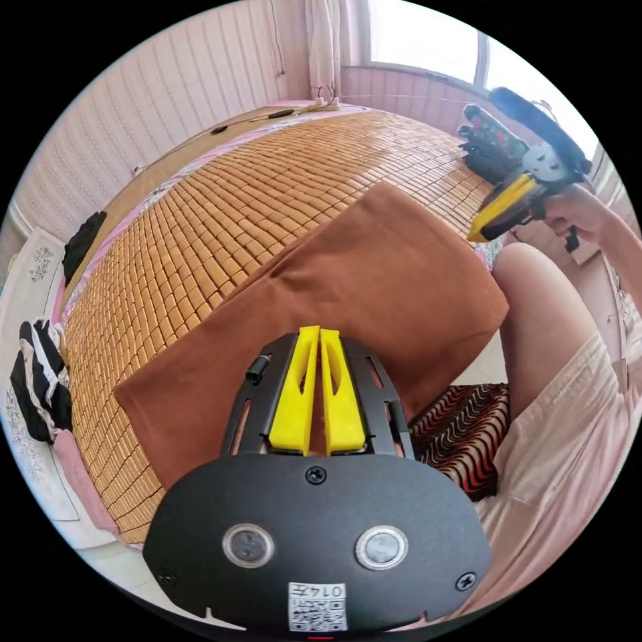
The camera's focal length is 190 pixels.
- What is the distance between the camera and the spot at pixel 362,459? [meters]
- Approximately 0.050 meters.
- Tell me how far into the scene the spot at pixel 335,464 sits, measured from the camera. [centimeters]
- Approximately 4.9 centimeters.
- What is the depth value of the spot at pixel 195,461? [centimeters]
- Approximately 15.8 centimeters.
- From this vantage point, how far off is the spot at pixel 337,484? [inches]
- Approximately 1.7 inches.
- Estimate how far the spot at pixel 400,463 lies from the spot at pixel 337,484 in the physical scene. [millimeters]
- Approximately 21 millimeters.
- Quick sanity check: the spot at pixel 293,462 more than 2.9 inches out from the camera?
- No.
